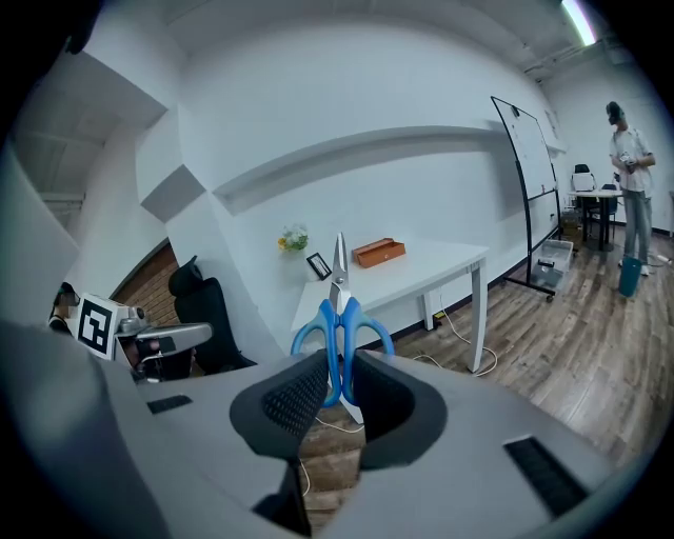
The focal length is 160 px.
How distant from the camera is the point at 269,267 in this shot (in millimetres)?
1079

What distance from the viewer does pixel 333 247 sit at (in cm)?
110.0

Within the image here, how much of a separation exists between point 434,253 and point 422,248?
12.5cm

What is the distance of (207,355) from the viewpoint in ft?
2.314

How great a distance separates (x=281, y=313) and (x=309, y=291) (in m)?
0.458

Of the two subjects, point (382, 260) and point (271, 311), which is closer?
point (382, 260)

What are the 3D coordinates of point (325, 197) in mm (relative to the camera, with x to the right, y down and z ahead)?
(-81, -490, 1023)

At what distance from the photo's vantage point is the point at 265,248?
41.33 inches

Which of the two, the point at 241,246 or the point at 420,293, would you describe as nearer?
the point at 420,293

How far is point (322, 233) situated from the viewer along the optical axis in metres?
1.071

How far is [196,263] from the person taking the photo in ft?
2.710

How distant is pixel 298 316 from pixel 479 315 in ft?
2.826

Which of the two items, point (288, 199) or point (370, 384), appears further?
point (288, 199)

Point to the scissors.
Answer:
(340,315)

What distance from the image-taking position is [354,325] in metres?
0.115

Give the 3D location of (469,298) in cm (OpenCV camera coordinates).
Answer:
(135.8, 30.0, 136.3)

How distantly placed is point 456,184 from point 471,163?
0.341 m

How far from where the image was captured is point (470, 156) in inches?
41.21
